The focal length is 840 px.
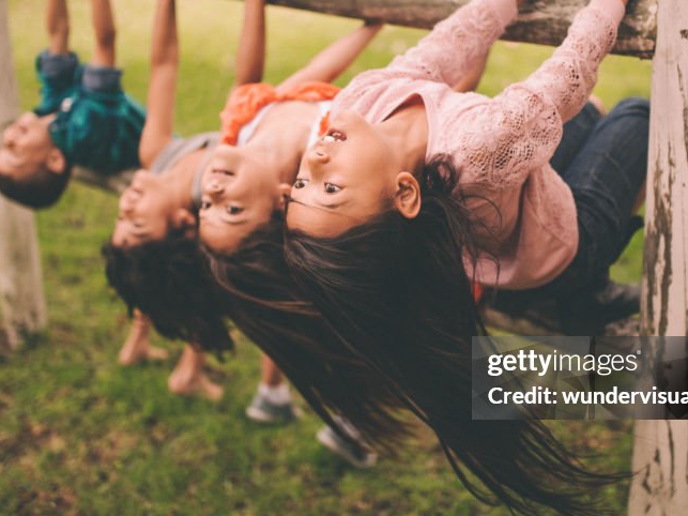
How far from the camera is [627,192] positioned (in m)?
2.28

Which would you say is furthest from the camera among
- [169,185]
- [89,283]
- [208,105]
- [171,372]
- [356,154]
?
[208,105]

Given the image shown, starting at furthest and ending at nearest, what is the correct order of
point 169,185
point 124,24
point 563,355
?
point 124,24 → point 169,185 → point 563,355

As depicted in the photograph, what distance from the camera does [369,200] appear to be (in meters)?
1.85

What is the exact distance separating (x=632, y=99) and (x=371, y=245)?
103cm

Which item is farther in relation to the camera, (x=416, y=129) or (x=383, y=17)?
(x=383, y=17)

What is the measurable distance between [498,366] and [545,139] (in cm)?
57

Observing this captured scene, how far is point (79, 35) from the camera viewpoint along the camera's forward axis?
7.62 m

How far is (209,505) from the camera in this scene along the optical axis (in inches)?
112

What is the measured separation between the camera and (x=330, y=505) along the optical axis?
2.81 metres

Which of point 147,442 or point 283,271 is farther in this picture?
point 147,442

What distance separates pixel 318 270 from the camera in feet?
6.18

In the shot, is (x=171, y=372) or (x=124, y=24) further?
(x=124, y=24)

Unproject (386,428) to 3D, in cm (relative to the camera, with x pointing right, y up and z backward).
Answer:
(12, -46, -228)

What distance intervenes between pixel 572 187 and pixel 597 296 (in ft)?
1.01

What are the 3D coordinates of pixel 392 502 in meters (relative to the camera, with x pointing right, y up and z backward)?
(0.16, -0.81, -2.80)

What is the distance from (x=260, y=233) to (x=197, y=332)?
818 millimetres

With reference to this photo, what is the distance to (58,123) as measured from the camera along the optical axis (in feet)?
10.5

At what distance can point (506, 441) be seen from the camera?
2.03 m

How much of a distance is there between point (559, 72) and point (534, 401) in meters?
0.81

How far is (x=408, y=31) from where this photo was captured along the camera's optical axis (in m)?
6.75

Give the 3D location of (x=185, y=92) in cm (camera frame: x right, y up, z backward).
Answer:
(-112, 117, -601)

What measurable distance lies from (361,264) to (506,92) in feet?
1.62
